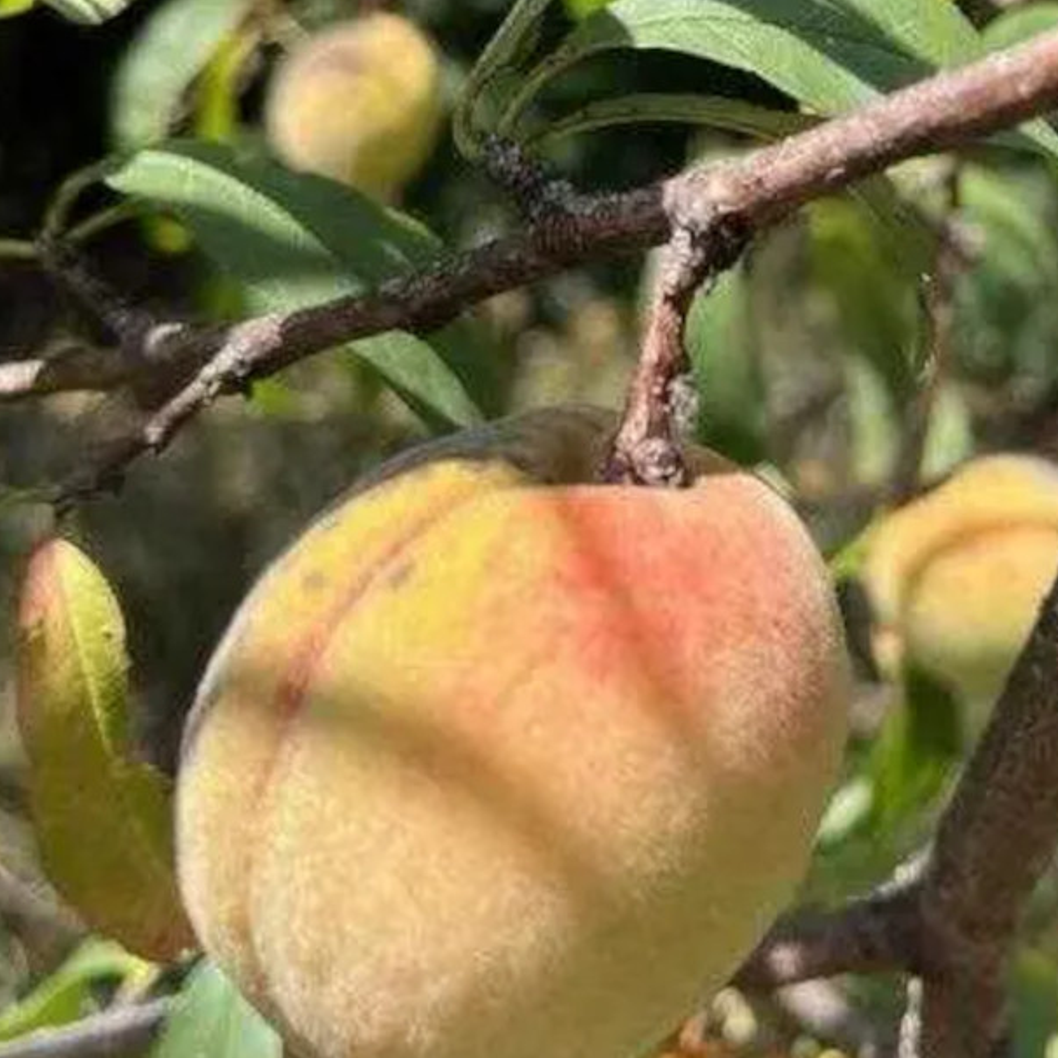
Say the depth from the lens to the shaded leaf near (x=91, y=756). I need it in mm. 432 millimeters or so.
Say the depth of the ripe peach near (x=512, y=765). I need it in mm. 364 millimeters or so.
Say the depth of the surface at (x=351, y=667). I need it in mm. 371 millimeters or so.
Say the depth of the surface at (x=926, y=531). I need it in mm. 636 millimeters or so.
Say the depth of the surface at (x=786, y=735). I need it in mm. 374 millimeters or so.
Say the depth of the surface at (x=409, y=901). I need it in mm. 370 millimeters or so.
